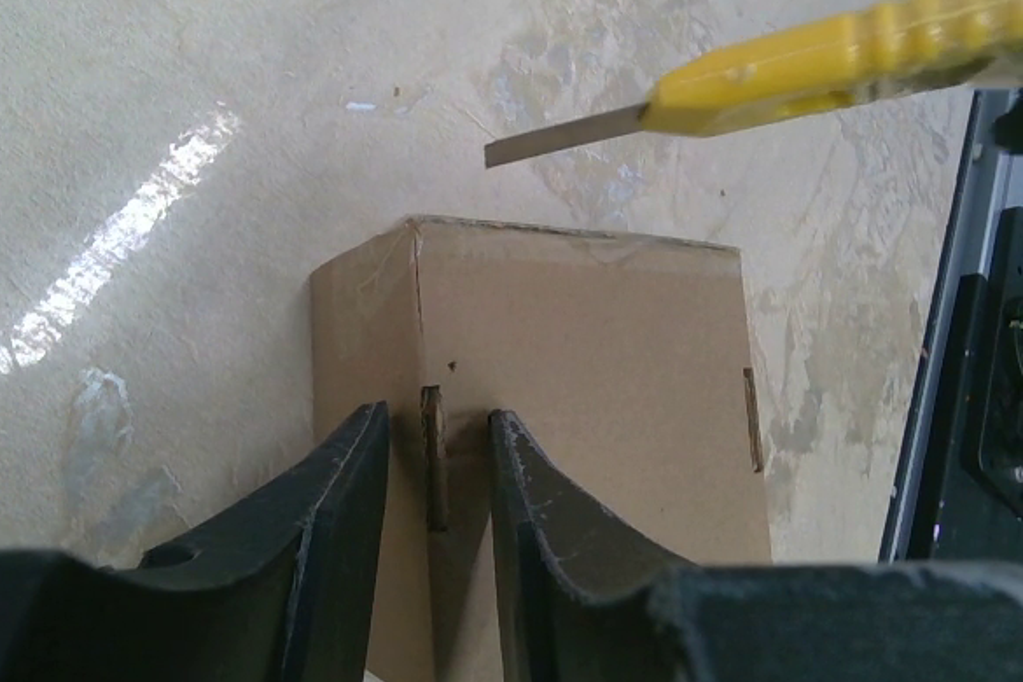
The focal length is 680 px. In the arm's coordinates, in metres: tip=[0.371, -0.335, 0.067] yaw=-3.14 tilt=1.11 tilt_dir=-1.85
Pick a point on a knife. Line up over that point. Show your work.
Knife: at (831, 51)
Going straight down, the gripper lands at: (436, 422)
Offset right in the picture ~ 0.000 m
Offset up in the picture ~ 0.039 m
Picture right, in the arm's axes = (cos(yaw), sin(yaw)) = (cos(-3.14), sin(-3.14)) = (-1.000, -0.002)
Picture up, in the arm's axes = (-sin(yaw), cos(yaw)) = (0.002, -1.000)
Move = offset right * picture right + offset up * picture up = 0.000 * (-1.000, -0.002) + 0.039 * (0.002, -1.000) = (0.000, -0.039) m
New position = tip + move = (0.371, -0.335) + (0.000, -0.039) = (0.371, -0.374) m
Distance to move = sqrt(0.000**2 + (-0.039)**2) = 0.039 m
Lined up before moving (within 0.02 m)? 0.039 >= 0.02, so no
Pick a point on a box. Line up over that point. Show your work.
Box: at (602, 375)
Going straight down, the gripper lands at: (436, 422)
Offset right in the picture ~ 0.043 m
Offset up in the picture ~ 0.012 m
Picture right, in the arm's axes = (cos(yaw), sin(yaw)) = (cos(-3.14), sin(-3.14)) = (-1.000, -0.002)
Picture up, in the arm's axes = (-sin(yaw), cos(yaw)) = (0.002, -1.000)
Move = offset right * picture right + offset up * picture up = 0.043 * (-1.000, -0.002) + 0.012 * (0.002, -1.000) = (-0.043, -0.012) m
New position = tip + move = (0.371, -0.335) + (-0.043, -0.012) = (0.328, -0.347) m
Distance to move = sqrt((-0.043)**2 + (-0.012)**2) = 0.045 m
Lined up before moving (within 0.02 m)? 0.045 >= 0.02, so no
